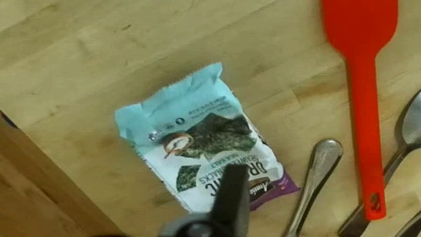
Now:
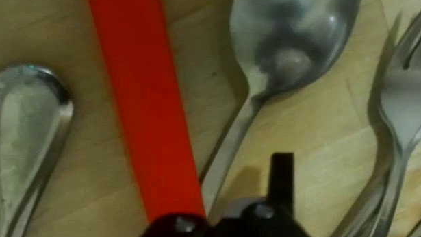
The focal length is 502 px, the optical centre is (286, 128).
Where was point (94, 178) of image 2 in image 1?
[342, 175]
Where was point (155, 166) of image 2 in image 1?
[369, 173]
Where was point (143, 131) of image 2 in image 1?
[367, 161]
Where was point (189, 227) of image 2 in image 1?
on the gripper
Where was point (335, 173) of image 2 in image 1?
out of view
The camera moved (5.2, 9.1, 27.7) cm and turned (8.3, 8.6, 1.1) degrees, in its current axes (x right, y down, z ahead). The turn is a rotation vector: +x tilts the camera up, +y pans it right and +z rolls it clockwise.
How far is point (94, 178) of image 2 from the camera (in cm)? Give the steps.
In image 1: (342, 175)
Lens distortion: small
Without the rotation = (342, 175) rotated by (-8.3, -8.6, -1.1) degrees = (268, 249)
Parallax in x = 268 - 94 = 174 px
Pixels from centre = 268 - 286 = -18 px
Depth = (focal length · move right - pixels from centre · move ahead) / parallax = (502 · 5.2 - (-18) · 27.7) / 174 = (2610.4 - (-498.6)) / 174 = 3109 / 174 = 17.9 cm
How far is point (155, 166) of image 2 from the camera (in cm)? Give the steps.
In image 1: (369, 173)
Lens distortion: small
Without the rotation = (369, 173) rotated by (-8.3, -8.6, -1.1) degrees = (295, 246)
Parallax in x = 295 - 155 = 140 px
Pixels from centre = 295 - 286 = 9 px
Depth = (focal length · move right - pixels from centre · move ahead) / parallax = (502 · 5.2 - 9 · 27.7) / 140 = (2610.4 - 249.3) / 140 = 2361.1 / 140 = 16.9 cm
